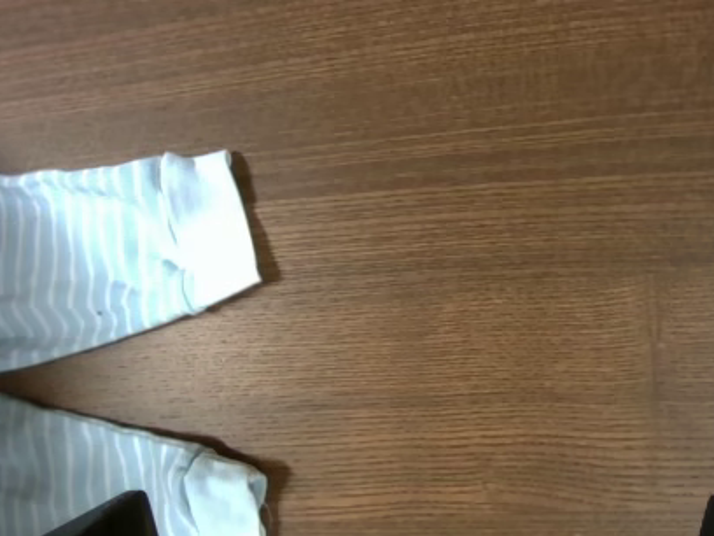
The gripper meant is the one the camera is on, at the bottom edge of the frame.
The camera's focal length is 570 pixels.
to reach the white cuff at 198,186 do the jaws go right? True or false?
false

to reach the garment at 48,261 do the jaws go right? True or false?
false

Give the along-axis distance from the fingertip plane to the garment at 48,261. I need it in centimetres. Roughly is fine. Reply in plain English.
The approach-axis offset between the TCP and the garment at 48,261 is 19 cm.

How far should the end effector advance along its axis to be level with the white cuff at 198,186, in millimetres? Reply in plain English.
Only counting the approach direction, the white cuff at 198,186 is forward of the fingertip plane by 199 mm.

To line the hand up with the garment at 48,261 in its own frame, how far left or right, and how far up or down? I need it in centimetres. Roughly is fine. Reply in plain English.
To line the gripper up with the garment at 48,261 in its own frame, it should move 20 cm left and 2 cm down.

